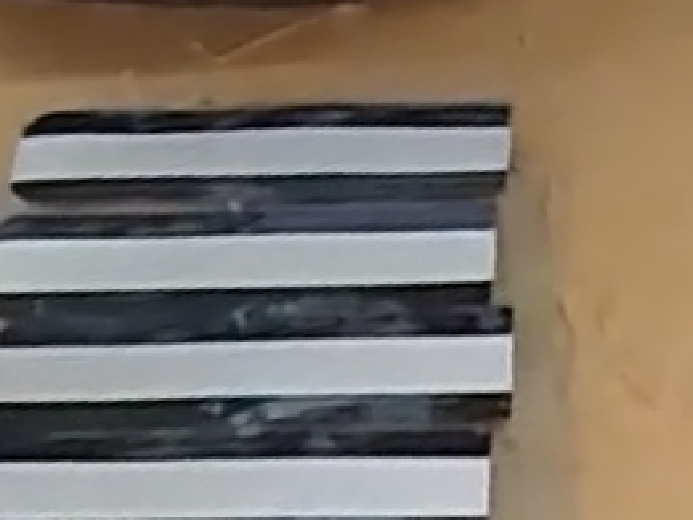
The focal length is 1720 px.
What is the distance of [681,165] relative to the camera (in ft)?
1.540

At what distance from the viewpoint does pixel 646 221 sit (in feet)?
1.517

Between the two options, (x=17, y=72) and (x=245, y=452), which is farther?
(x=17, y=72)

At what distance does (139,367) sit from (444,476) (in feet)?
0.289

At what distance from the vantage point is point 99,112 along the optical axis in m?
0.508

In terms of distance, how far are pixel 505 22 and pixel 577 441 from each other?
0.128 m

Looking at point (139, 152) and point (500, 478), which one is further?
point (139, 152)

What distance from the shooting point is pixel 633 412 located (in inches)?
17.42

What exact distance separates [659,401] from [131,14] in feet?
0.649

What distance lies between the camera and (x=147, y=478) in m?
0.453

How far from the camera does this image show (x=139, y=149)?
1.636ft

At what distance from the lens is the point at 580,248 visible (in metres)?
0.461

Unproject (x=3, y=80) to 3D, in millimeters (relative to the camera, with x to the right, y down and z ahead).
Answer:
(-100, -53, 515)

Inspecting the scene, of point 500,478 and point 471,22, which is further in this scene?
point 471,22

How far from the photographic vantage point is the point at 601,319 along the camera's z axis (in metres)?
0.451

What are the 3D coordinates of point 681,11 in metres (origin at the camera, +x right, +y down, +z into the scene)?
(0.097, -0.072, 0.492)

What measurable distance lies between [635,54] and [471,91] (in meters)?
0.049

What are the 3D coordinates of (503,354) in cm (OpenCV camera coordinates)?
(4.1, 2.4, 44.8)

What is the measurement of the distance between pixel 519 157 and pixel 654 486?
0.101m

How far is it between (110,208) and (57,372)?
0.050 m

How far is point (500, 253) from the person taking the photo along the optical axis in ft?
1.520
